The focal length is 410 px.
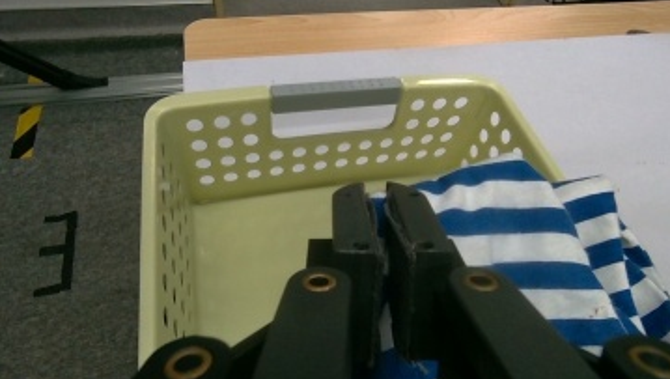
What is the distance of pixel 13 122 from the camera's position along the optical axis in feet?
3.47

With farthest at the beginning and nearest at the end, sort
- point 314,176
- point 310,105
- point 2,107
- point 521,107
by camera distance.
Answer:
1. point 2,107
2. point 521,107
3. point 314,176
4. point 310,105

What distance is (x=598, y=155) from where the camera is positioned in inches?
13.69

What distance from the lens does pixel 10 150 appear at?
1.01m

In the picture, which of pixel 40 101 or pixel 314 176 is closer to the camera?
pixel 314 176

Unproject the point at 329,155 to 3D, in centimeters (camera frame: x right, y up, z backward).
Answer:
(-0.4, 2.2, -27.3)

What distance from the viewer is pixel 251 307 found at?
239mm

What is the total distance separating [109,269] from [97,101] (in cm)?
52.7

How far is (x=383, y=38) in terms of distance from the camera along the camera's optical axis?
1.459 feet

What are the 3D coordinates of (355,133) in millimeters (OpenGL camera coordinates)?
(13, 36, -264)

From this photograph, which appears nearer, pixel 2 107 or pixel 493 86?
pixel 493 86

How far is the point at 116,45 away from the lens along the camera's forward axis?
126.1cm

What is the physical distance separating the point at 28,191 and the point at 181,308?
0.99 m

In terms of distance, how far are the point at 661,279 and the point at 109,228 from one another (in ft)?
3.19

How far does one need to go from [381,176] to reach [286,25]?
0.23 meters

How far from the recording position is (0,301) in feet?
2.62

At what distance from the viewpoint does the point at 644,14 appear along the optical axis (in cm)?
54.3

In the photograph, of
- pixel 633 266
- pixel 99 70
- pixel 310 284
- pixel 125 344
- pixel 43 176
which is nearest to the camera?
pixel 310 284

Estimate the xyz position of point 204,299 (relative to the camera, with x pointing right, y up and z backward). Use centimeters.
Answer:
(-7.7, -6.5, -23.8)

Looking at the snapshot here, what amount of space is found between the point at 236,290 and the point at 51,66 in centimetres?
114.1

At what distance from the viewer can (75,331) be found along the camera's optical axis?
783mm

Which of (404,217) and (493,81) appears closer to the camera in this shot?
(404,217)

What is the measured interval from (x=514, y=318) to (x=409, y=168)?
246mm
